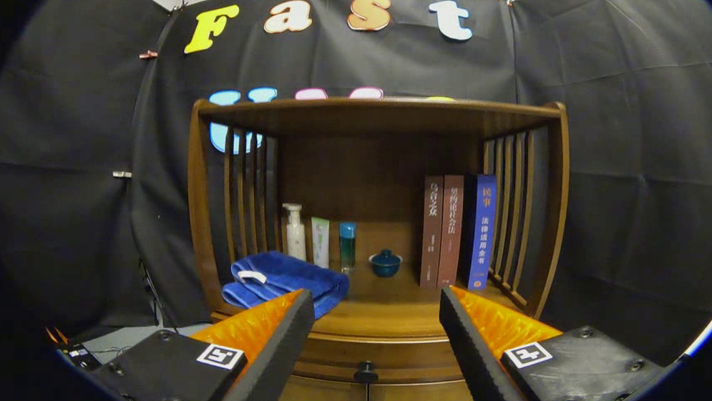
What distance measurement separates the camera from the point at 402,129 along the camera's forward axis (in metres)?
0.522

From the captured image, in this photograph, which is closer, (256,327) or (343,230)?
(256,327)

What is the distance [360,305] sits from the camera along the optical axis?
0.467 metres

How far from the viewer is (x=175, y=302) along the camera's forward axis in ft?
3.758

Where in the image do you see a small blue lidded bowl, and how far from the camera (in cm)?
[385, 263], 57.1 cm

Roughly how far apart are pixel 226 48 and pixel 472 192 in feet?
4.297

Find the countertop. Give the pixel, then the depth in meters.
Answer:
[381,313], 0.438 meters

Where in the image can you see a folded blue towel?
[285,280]

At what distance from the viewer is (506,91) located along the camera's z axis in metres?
1.030

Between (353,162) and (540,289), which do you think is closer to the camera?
(540,289)

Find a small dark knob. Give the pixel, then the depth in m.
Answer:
(365, 371), 0.341 m

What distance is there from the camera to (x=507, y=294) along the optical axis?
0.438 metres

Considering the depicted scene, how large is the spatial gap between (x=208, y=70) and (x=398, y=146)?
105.2 centimetres

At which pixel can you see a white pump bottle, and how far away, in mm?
(294, 232), 610 mm

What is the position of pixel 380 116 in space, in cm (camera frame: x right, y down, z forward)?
(3.6, -14.7, 39.6)

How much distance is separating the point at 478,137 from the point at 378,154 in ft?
0.828

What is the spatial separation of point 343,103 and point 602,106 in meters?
0.901

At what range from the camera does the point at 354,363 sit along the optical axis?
0.358 metres

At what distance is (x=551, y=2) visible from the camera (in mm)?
689

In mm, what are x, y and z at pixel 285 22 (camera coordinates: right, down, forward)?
(-375, -992, 1031)

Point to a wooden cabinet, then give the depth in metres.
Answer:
(377,217), 0.686 metres

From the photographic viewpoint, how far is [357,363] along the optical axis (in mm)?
357

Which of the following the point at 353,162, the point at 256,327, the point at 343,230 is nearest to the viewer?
the point at 256,327
